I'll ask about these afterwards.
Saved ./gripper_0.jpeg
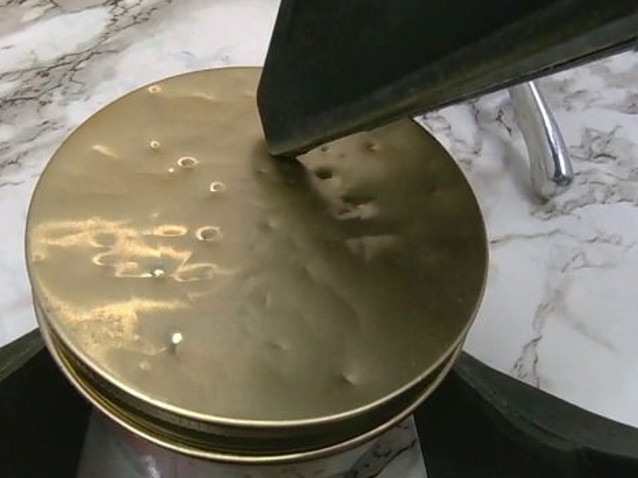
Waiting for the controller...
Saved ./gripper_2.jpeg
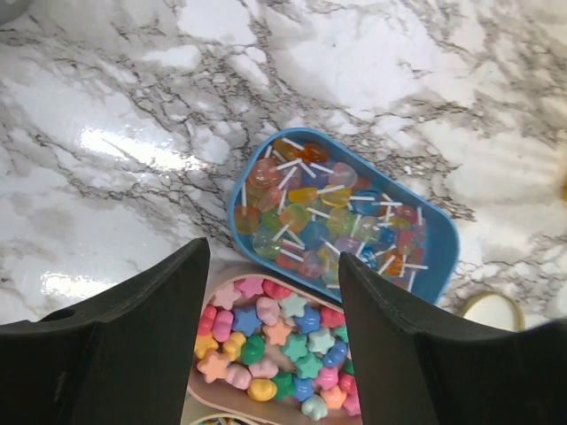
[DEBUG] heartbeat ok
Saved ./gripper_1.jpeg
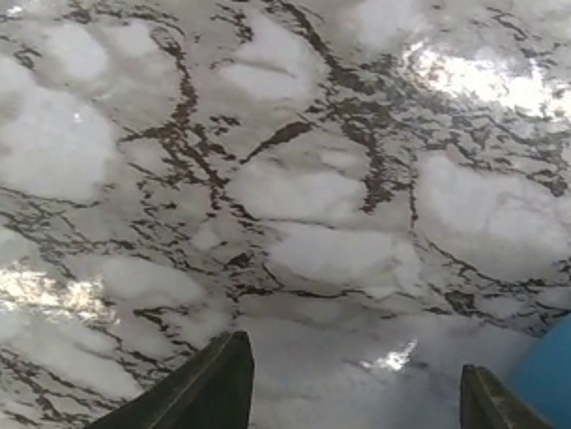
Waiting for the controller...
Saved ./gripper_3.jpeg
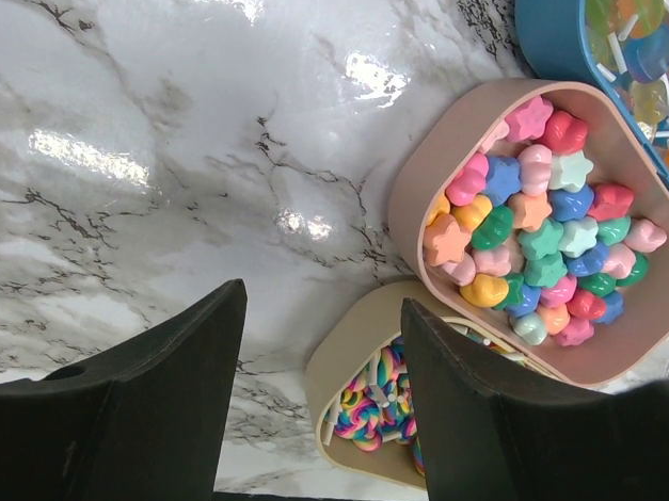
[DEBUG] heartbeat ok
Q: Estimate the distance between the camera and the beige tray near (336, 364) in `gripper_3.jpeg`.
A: 19.8 centimeters
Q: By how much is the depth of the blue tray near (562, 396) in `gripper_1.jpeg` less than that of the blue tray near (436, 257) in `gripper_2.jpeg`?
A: 16.1 centimeters
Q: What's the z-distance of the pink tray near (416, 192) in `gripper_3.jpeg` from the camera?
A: 16.9 centimeters
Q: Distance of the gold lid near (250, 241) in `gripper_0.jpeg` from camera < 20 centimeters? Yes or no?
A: Yes
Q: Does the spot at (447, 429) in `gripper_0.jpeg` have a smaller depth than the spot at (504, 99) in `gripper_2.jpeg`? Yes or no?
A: Yes
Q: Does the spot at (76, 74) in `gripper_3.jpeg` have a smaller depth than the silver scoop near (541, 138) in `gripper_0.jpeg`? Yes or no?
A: Yes
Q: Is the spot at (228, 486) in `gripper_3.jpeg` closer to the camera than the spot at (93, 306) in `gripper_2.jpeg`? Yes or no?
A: No
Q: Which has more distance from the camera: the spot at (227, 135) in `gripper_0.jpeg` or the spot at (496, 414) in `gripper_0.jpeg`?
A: The spot at (227, 135) in `gripper_0.jpeg`
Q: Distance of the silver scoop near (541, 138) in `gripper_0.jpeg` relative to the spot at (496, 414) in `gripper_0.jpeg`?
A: 14.2 centimeters
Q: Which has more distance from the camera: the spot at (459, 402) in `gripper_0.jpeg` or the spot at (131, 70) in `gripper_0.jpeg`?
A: The spot at (131, 70) in `gripper_0.jpeg`
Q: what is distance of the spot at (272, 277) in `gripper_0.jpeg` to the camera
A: 8.9 centimeters
